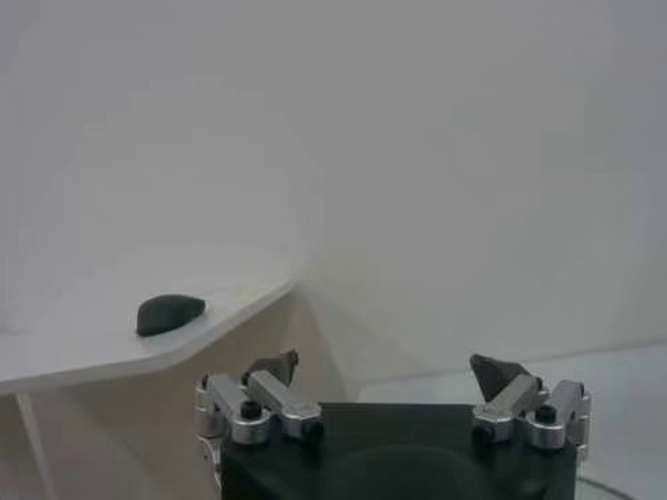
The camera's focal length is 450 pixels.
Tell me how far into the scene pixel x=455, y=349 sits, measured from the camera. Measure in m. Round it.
0.71 meters.
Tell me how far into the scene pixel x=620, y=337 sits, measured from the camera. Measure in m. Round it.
0.64 meters.
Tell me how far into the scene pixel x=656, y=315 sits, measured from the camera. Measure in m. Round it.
0.62 meters.
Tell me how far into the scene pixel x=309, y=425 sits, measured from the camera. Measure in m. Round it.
0.15 meters.
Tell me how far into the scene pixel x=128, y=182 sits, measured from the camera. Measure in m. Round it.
0.80 meters.
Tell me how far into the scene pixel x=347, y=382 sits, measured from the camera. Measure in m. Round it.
0.78 meters.
